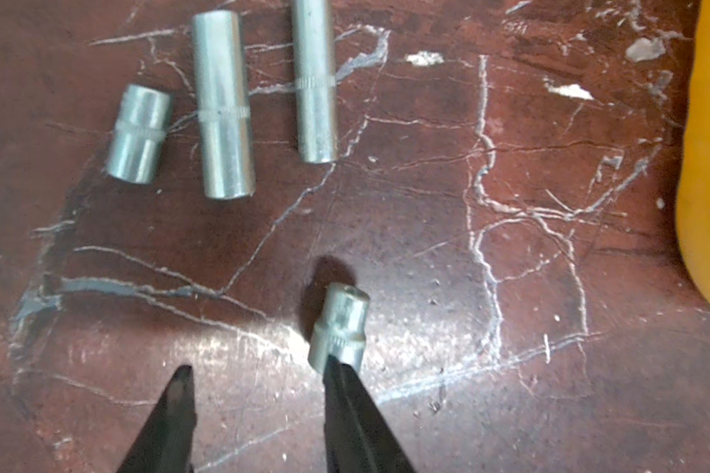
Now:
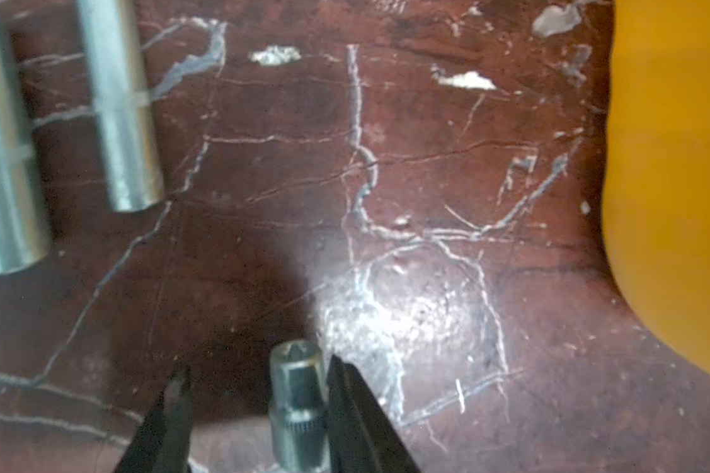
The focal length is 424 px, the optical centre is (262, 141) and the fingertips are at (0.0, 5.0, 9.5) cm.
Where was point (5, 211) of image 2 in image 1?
[231, 153]
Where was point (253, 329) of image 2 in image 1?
[387, 272]
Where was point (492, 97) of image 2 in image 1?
[590, 106]
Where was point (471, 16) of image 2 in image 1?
[577, 40]
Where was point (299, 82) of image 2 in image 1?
[440, 80]
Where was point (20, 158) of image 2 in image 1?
[242, 116]
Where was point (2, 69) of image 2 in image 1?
[239, 51]
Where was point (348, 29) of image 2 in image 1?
[481, 43]
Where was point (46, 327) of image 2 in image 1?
[234, 251]
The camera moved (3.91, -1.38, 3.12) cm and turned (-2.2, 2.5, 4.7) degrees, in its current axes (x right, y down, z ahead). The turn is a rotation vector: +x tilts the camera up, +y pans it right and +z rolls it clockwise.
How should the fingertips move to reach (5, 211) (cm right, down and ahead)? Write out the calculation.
In image 1: (231, 153)
Lens distortion: small
Corrected for the turn = (231, 153) rotated by (2.2, -2.5, -4.7) degrees = (213, 140)
Parallax in x = 213 - 5 = 208 px
Pixels from centre = 213 - 262 = -49 px
Depth = (focal length * move right - pixels from centre * move ahead) / parallax = (424 * 3.91 - (-49) * 3.12) / 208 = (1657.84 - (-152.88)) / 208 = 1810.72 / 208 = 8.7 cm
Right of the camera = (x - centre x) * depth / focal length = (5 - 262) * 8.7 / 424 = -5.3 cm
Down from the camera = (y - centre y) * depth / focal length = (211 - 141) * 8.7 / 424 = 1.4 cm
From the fingertips = (right, down, depth) - fingertips = (-5.3, 1.4, 8.7) - (0.0, 5.0, 9.5) = (-5.3, -3.6, -0.8) cm
If I closed now, would that point be between the fingertips? no
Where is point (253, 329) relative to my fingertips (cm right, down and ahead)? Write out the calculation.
In image 1: (387, 272)
Lens distortion: small
Corrected for the turn = (387, 272) rotated by (2.2, -2.5, -4.7) degrees = (375, 243)
Parallax in x = 375 - 253 = 122 px
Pixels from centre = 375 - 262 = 113 px
Depth = (focal length * move right - pixels from centre * move ahead) / parallax = (424 * 3.91 - 113 * 3.12) / 122 = (1657.84 - 352.56) / 122 = 1305.28 / 122 = 10.7 cm
Right of the camera ≈ -0.2 cm
Down from the camera ≈ 4.4 cm
From the fingertips = (right, down, depth) - fingertips = (-0.2, 4.4, 10.7) - (0.0, 5.0, 9.5) = (-0.2, -0.6, 1.2) cm
If I closed now, would that point be between the fingertips? maybe
